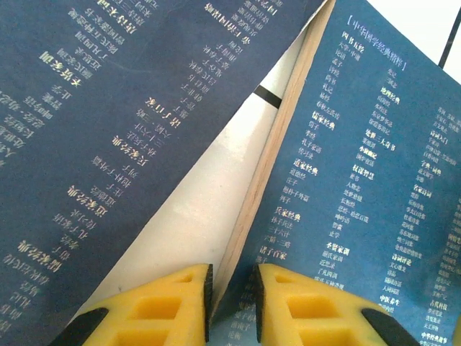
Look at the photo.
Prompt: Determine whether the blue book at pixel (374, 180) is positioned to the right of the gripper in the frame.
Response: Yes.

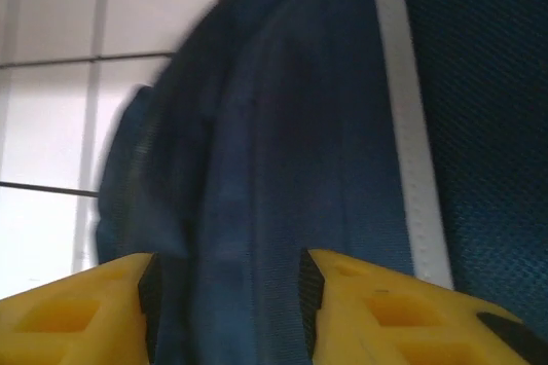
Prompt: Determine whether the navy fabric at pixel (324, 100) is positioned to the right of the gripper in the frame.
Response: Yes.

